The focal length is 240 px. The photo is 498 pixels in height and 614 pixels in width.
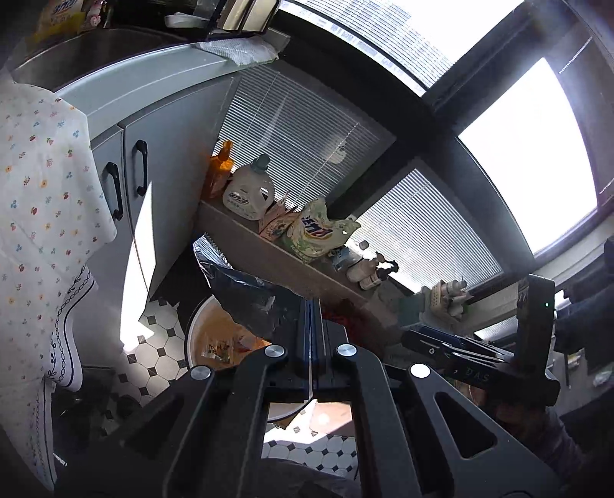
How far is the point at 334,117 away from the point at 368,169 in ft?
0.628

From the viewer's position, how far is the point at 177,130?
1.122 ft

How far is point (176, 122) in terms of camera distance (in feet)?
1.056

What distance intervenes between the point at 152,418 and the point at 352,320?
107.8 centimetres

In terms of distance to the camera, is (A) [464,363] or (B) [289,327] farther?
(A) [464,363]

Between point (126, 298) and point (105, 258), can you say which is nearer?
point (105, 258)

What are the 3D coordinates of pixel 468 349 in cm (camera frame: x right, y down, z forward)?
(18.3, 11.8, 20.0)

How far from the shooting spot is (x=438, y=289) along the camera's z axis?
35.14 inches

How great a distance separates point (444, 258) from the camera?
2.763ft

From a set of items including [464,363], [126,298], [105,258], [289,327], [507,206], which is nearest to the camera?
[289,327]

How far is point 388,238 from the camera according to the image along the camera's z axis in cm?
85.8

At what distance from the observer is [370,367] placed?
67mm

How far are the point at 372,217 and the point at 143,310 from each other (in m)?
0.938

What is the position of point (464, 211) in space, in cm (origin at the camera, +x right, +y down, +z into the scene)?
(53.5, -11.6, 66.7)

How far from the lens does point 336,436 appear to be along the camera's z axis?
36.42 inches

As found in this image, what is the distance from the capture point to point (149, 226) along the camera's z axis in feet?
1.518

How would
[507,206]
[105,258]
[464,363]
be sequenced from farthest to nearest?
[507,206], [105,258], [464,363]

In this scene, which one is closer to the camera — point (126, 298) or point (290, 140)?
point (126, 298)

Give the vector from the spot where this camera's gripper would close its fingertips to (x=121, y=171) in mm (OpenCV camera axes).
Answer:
(-271, -142, 124)

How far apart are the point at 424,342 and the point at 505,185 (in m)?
0.693

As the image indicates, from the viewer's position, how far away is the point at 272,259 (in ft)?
3.061

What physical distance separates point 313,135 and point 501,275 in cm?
98.9

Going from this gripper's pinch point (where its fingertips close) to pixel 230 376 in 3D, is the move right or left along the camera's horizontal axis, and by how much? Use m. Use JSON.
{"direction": "left", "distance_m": 0.027}

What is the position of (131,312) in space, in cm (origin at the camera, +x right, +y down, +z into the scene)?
(-57.7, 22.3, 59.8)

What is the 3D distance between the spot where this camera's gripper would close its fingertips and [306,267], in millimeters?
780

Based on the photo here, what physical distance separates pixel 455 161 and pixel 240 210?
726 millimetres

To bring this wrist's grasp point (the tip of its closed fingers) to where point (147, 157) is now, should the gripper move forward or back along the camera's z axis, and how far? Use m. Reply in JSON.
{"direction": "forward", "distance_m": 0.174}
